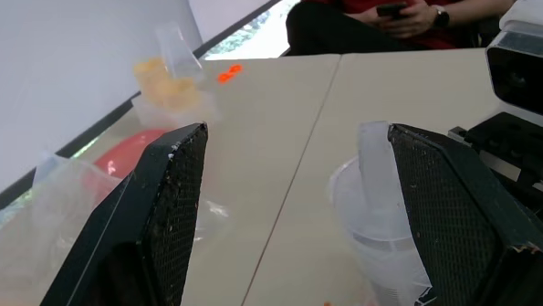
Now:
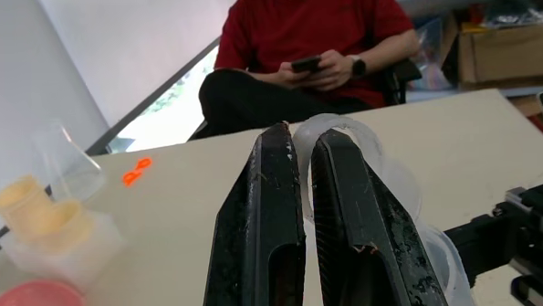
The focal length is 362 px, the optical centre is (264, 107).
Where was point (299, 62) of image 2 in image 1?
[383, 6]
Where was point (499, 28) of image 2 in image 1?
out of view
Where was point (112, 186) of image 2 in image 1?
[209, 81]
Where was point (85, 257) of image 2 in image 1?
[194, 118]
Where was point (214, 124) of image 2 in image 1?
[296, 49]
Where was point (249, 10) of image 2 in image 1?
out of view
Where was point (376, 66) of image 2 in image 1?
[460, 20]
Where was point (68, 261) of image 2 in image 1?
[183, 118]
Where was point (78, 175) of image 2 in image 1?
[185, 67]
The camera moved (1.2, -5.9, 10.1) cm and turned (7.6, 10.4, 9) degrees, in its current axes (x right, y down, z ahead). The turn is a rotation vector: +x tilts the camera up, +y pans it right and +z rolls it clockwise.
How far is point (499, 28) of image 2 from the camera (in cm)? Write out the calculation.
Same point in image 1: out of view, so can't triangulate
Estimated depth: about 130.3 cm
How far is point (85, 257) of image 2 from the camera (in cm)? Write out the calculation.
Same point in image 1: (194, 118)
Lens distortion: small
With the camera's turn undone = (194, 118) rotated by (-7.6, -10.4, -9) degrees = (128, 185)
Shift in y = 185 - 257 = -72 px
Pixels from centre = 185 - 107 = 78 px
Depth = (focal length * move down - pixels from centre * move ahead) / shift = (362 * (-5.9) - 78 * 10.1) / (-72) = (-2135.8 - 787.8) / (-72) = -2923.6 / (-72) = 40.6 cm
